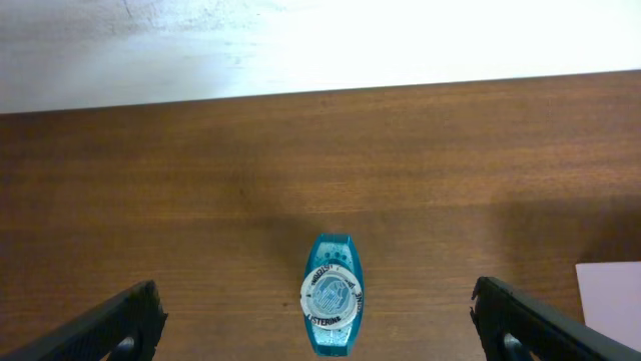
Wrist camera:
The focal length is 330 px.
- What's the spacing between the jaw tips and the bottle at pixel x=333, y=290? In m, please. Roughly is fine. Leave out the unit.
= 0.07
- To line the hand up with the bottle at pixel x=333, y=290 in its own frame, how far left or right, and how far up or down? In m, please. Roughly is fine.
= 0.01 to the right; 0.05 down
